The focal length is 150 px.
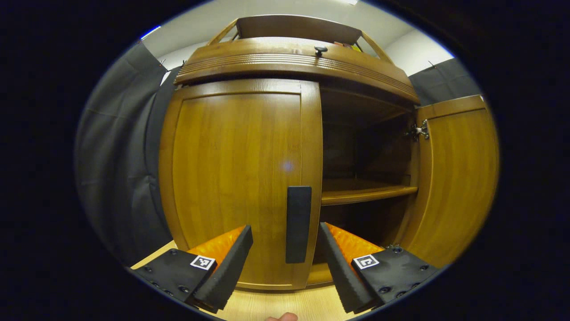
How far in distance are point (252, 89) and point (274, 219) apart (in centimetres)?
24.5

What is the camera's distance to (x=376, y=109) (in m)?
0.285

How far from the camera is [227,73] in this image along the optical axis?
191 millimetres

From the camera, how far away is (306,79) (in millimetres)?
214

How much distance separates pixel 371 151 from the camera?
46.8 centimetres

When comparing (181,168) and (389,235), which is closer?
(181,168)

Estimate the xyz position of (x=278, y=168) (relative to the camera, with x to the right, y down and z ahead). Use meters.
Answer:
(-0.009, 0.010, 0.213)

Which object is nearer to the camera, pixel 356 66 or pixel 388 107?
pixel 356 66

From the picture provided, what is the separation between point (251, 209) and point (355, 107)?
1.124ft

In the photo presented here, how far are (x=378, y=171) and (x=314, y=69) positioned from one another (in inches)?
16.25

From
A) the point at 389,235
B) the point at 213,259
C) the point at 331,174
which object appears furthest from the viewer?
the point at 331,174

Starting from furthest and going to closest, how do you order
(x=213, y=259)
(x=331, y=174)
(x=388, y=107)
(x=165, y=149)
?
(x=331, y=174), (x=388, y=107), (x=165, y=149), (x=213, y=259)

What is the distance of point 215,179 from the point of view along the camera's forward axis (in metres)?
0.206

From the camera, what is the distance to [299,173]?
0.214 meters

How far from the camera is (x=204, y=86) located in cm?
19.8

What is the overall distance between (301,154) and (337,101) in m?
0.183

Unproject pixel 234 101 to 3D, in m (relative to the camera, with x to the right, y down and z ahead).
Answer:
(-0.084, -0.114, 0.206)

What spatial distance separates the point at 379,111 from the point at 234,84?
34.6 centimetres

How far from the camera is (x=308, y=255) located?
209 millimetres

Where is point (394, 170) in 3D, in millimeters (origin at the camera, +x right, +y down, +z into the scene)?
(324, 29, 329)

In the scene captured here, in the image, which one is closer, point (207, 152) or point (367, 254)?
point (367, 254)

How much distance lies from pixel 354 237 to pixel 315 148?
15.4 centimetres

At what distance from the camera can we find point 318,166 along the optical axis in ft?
0.703
